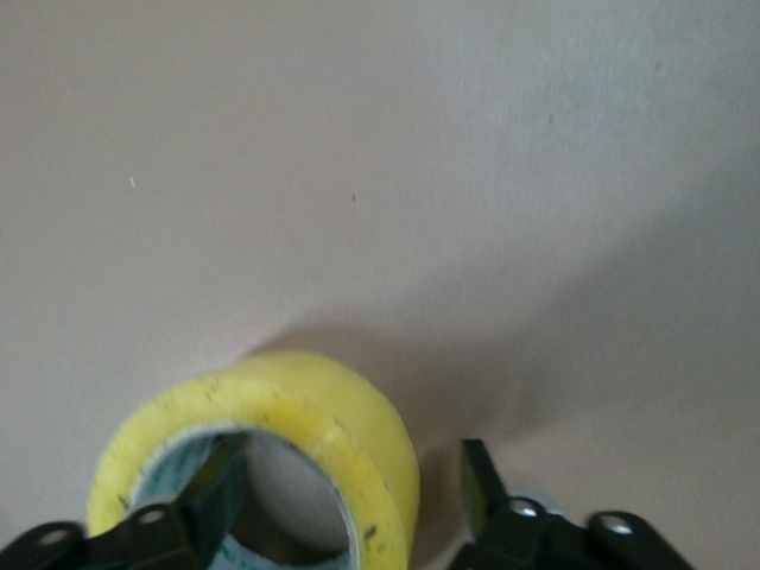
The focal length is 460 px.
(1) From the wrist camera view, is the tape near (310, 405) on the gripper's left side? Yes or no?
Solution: yes
